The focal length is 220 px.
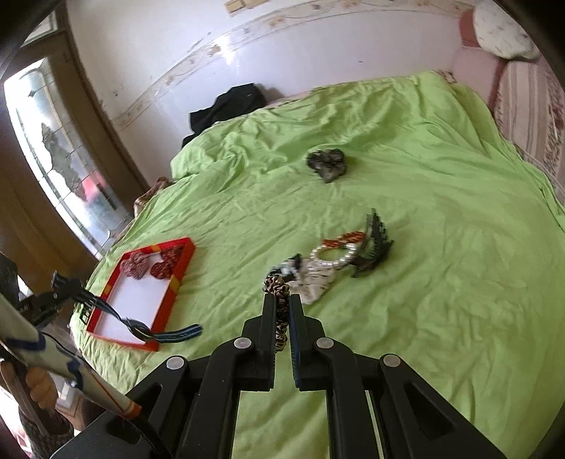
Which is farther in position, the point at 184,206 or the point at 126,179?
the point at 126,179

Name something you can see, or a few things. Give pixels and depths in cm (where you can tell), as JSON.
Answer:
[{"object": "leopard-print scrunchie", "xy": [278, 288], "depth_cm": 12.7}, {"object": "band", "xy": [177, 334]}, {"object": "red-rimmed tray", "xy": [177, 286], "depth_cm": 38.5}, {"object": "dark grey scrunchie", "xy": [327, 164], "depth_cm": 46.1}]

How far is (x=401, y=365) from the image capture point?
0.061 meters

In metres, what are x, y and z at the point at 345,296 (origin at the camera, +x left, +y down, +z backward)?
(-0.086, 0.069, -0.268)

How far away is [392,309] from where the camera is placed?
225mm

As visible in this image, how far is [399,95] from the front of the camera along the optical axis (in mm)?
415

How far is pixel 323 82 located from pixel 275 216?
2.112 feet

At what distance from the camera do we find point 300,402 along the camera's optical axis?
0.598ft

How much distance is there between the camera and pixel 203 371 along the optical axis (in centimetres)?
6.8

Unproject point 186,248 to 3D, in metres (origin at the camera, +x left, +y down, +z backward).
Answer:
(0.200, 0.010, -0.443)

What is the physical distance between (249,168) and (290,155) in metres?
0.143

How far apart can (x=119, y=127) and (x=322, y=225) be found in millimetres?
1423

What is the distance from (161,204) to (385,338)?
79.3 centimetres

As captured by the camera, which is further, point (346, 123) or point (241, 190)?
point (241, 190)

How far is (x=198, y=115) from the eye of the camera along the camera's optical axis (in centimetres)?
76.2

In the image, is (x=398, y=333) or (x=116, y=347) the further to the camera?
(x=116, y=347)

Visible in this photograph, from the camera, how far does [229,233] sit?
1.537 feet

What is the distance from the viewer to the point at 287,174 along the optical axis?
0.542 m
